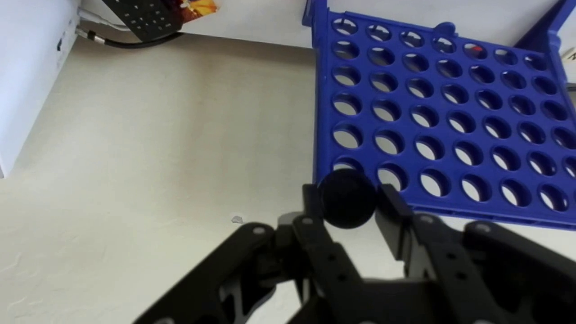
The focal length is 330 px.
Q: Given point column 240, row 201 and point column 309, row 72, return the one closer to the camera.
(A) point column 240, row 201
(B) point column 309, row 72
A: A
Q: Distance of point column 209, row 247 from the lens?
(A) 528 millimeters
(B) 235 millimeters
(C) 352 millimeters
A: C
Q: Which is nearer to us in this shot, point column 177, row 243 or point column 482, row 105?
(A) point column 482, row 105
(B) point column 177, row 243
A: A
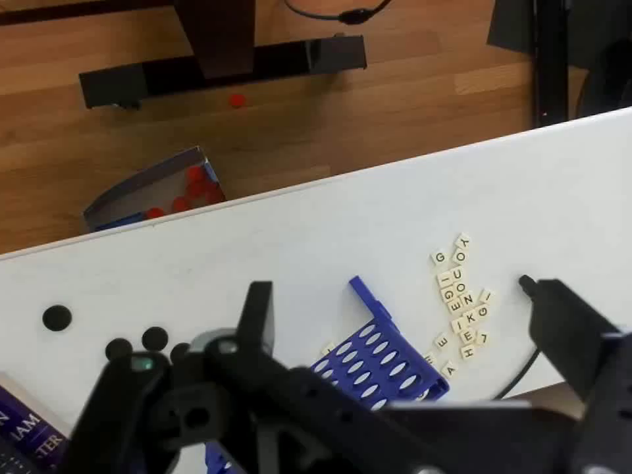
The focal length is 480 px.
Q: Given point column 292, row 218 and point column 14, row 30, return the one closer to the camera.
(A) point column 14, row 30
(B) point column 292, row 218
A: B
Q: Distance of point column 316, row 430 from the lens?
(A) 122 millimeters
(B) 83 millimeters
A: B
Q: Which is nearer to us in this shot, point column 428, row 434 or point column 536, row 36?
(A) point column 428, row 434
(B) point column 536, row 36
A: A
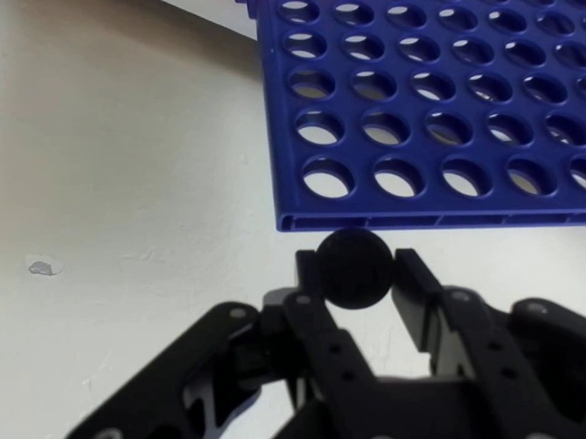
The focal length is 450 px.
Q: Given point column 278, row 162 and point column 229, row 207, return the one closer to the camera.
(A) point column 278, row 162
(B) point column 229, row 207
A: A
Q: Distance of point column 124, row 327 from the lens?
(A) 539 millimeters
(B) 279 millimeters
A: B
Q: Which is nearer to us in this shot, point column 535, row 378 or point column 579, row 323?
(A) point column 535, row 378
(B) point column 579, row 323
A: A
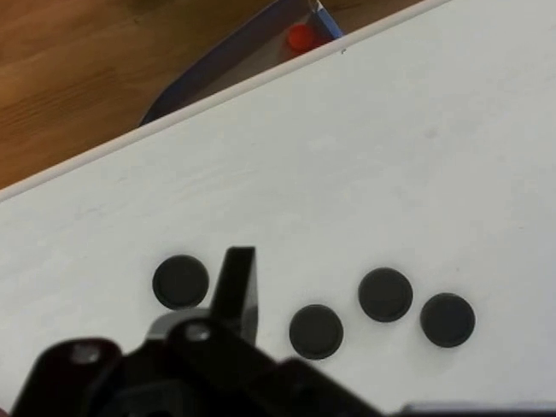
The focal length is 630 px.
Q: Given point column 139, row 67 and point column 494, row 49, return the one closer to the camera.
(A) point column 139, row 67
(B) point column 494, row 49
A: B
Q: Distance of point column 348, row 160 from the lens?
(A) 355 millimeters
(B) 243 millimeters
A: A
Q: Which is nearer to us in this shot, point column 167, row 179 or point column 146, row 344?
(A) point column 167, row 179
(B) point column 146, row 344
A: B
